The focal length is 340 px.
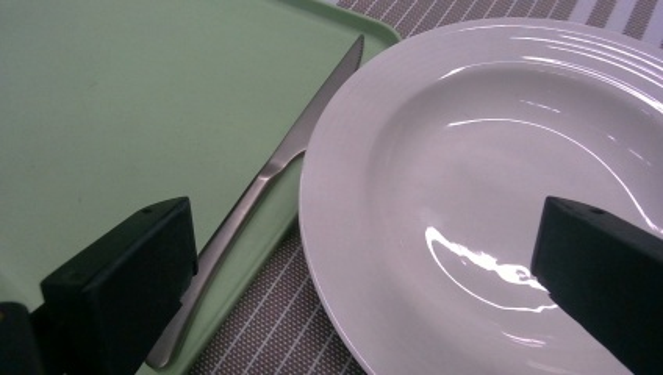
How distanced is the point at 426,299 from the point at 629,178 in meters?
0.123

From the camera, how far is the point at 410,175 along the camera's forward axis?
0.183 meters

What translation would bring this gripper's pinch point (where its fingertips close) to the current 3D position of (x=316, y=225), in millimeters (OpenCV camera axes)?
(-15, 11, 43)

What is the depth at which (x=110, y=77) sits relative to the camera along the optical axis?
0.251m

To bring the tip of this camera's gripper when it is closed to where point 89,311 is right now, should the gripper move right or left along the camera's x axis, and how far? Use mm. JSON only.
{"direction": "left", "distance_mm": 47}

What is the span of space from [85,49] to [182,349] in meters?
0.247

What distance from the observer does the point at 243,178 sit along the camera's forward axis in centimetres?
20.4

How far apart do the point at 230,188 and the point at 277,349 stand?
0.093 m

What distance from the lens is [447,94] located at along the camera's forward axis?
190 millimetres

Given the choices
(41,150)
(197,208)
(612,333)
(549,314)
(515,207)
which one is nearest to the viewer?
(612,333)

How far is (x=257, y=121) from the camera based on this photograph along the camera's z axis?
0.221 m

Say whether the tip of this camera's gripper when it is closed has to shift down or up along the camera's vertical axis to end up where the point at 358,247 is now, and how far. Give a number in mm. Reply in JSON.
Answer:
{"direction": "down", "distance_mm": 21}

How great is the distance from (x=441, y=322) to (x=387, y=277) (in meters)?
0.030

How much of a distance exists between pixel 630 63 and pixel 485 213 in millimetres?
110

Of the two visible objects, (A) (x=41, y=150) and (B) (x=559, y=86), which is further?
(A) (x=41, y=150)

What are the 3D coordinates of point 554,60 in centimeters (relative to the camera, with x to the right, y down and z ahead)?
(12.2, -6.9, 18.4)

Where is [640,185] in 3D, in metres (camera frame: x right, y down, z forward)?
(0.156, -0.001, 0.170)

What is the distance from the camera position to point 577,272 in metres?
0.077

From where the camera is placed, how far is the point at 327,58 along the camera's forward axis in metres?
0.238

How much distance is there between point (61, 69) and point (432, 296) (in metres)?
0.307

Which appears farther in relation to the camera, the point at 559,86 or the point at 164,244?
the point at 559,86

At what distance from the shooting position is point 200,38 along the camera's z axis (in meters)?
0.259

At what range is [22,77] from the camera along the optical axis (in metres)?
0.259

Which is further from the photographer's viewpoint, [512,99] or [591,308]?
[512,99]

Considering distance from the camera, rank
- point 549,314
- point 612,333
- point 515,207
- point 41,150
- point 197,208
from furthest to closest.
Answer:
point 41,150, point 197,208, point 515,207, point 549,314, point 612,333

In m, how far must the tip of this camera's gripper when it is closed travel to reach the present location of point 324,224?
0.047

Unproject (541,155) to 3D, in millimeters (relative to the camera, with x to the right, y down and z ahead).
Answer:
(114, -17, 183)
